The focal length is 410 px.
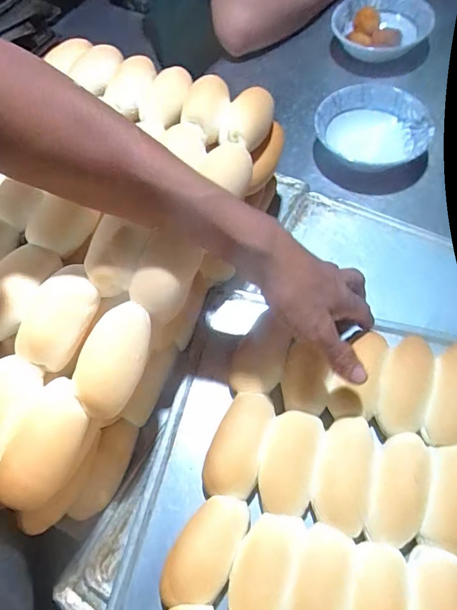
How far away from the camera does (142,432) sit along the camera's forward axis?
0.40 m

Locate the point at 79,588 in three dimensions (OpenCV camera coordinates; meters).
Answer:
(-0.123, 0.234, 0.337)

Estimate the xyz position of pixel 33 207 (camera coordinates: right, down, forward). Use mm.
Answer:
(-164, -82, 342)

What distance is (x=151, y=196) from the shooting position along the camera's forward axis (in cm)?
26.9

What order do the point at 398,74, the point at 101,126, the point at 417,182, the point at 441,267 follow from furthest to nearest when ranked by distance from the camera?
the point at 398,74 → the point at 417,182 → the point at 441,267 → the point at 101,126

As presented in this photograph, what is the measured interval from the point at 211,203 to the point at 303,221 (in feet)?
0.77

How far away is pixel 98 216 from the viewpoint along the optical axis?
1.075ft

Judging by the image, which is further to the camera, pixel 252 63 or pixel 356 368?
pixel 252 63

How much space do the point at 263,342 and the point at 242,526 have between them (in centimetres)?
15.9

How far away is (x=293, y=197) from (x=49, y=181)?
12.18 inches

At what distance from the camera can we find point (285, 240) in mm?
284

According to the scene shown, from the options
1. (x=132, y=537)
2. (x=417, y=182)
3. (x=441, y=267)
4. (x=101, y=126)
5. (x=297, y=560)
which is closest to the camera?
(x=101, y=126)

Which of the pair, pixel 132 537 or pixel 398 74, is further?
pixel 398 74

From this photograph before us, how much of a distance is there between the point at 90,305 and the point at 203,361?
0.433ft

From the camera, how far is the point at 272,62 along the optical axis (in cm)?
62.7

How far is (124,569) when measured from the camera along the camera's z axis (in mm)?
335

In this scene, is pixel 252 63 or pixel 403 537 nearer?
pixel 403 537

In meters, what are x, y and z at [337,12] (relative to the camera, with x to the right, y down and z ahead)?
(0.163, -0.437, 0.608)

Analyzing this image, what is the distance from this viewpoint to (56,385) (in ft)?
0.95

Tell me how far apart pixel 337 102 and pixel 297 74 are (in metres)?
0.12

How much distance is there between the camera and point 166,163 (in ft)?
0.88

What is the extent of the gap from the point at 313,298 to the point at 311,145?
342 mm

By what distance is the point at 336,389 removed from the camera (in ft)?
1.19
